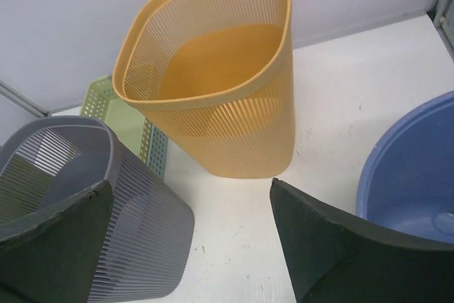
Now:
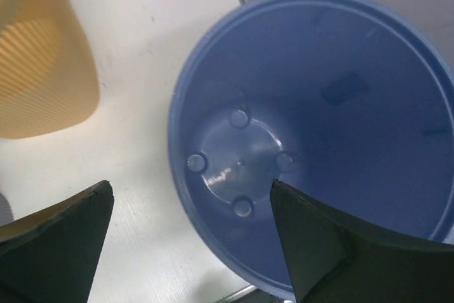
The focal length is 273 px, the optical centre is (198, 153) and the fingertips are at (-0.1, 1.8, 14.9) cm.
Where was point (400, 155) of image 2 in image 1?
out of view
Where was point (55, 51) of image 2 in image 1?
[272, 118]
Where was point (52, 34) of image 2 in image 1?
[274, 107]
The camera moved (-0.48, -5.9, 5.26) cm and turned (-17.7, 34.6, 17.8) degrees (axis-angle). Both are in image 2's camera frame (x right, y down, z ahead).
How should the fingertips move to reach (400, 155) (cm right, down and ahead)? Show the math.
Same point in image 1: out of view, so can't triangulate
Depth by eye ≈ 26.5 cm
Right of the camera = (x − centre x) × depth / focal length = (400 − 198) × 26.5 / 273 = 19.6 cm
Down from the camera = (y − centre y) × depth / focal length = (155 − 153) × 26.5 / 273 = 0.2 cm
From the fingertips = (right, down, depth) − fingertips = (19.6, 0.2, 26.5) − (-0.1, 1.8, 14.9) = (19.7, -1.6, 11.6) cm
Between the fingers? no
